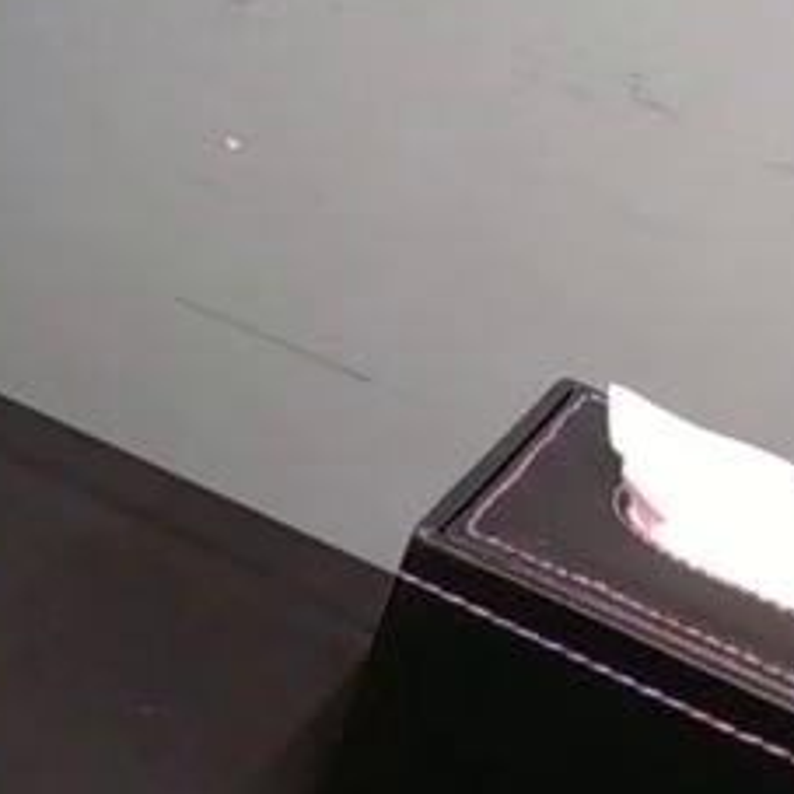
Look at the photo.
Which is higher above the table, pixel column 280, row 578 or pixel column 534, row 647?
Pixel column 534, row 647.
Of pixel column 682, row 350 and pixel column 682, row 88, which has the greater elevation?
Pixel column 682, row 88.
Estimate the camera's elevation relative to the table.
22.4 centimetres.
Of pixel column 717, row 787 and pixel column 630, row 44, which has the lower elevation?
Pixel column 717, row 787.
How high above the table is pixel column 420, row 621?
7.6 centimetres.
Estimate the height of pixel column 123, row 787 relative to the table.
0.0 centimetres.
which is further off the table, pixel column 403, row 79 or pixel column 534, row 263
Pixel column 403, row 79.
